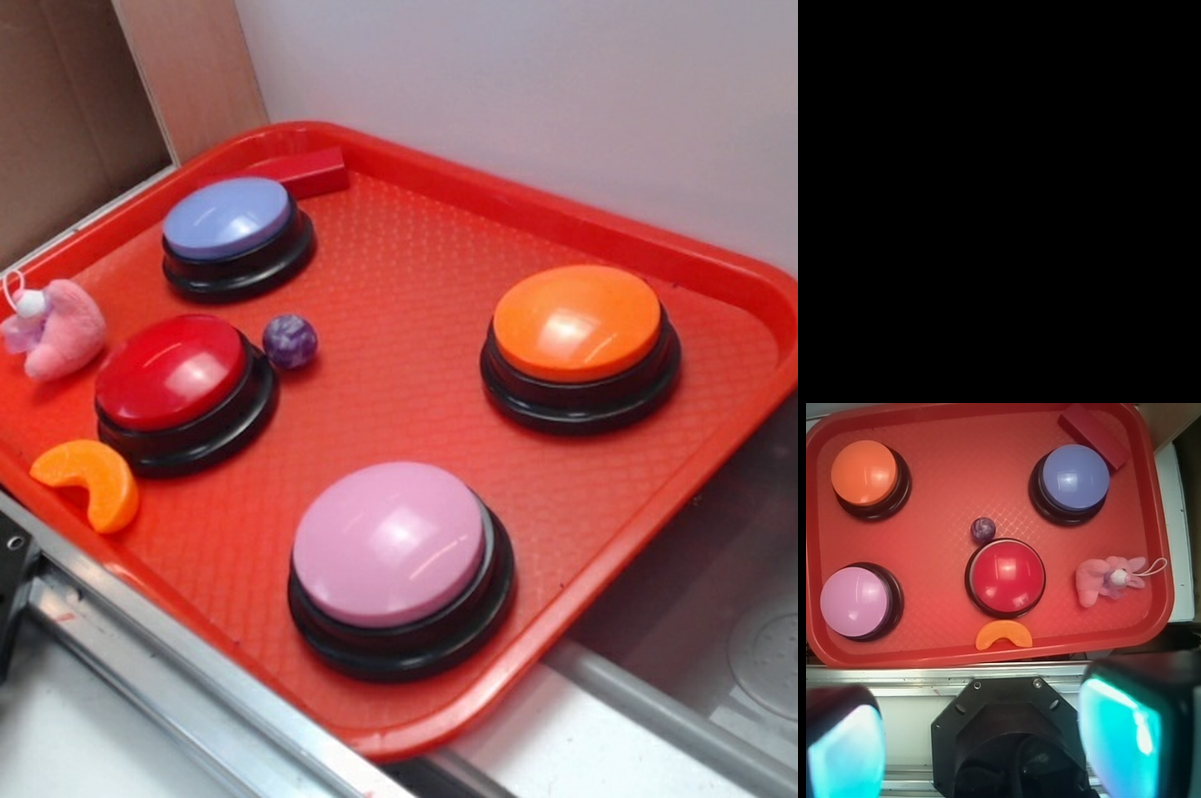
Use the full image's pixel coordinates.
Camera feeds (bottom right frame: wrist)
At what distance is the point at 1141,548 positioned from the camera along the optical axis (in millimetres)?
319

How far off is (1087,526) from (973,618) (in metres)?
0.166

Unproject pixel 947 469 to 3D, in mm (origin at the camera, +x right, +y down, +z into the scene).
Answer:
(-63, -149, 303)

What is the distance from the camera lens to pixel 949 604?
293 millimetres

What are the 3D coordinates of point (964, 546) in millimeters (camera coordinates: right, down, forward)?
(-43, -60, 299)

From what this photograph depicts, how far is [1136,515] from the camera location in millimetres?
321

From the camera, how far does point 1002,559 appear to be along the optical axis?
0.887 feet

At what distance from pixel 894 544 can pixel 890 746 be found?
8.64 inches

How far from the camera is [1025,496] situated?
308 mm

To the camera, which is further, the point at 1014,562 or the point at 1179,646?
the point at 1179,646

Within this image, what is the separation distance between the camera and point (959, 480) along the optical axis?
11.93 inches

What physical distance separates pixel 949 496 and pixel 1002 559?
10.1 cm

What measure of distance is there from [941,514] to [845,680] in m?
0.208

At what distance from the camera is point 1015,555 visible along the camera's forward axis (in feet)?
0.892

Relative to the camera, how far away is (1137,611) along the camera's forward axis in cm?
31.4

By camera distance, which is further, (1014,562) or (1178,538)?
(1178,538)
